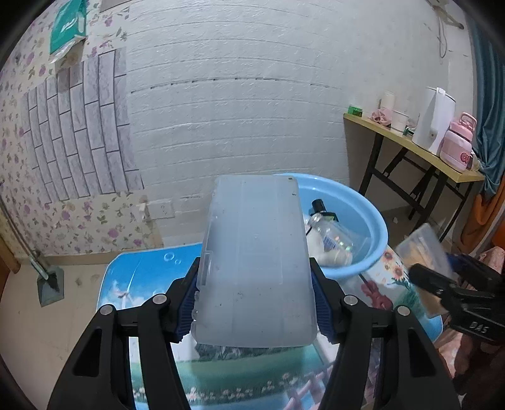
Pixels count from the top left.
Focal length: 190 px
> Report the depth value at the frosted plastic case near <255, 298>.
About 86 mm.
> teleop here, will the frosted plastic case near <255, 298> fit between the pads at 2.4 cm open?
no
